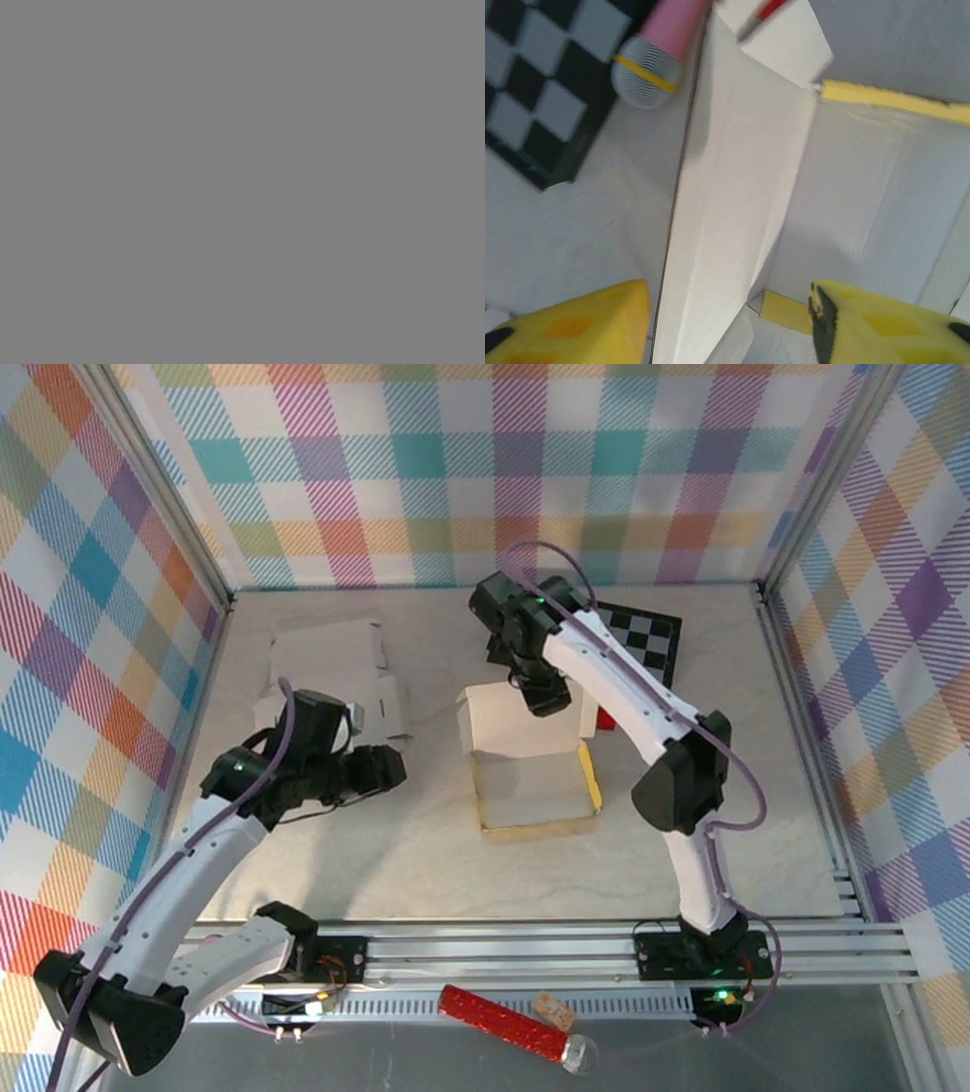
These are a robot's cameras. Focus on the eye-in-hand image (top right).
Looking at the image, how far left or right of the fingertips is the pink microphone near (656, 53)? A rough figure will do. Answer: 2 inches to the left
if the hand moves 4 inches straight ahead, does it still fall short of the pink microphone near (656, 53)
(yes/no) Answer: yes
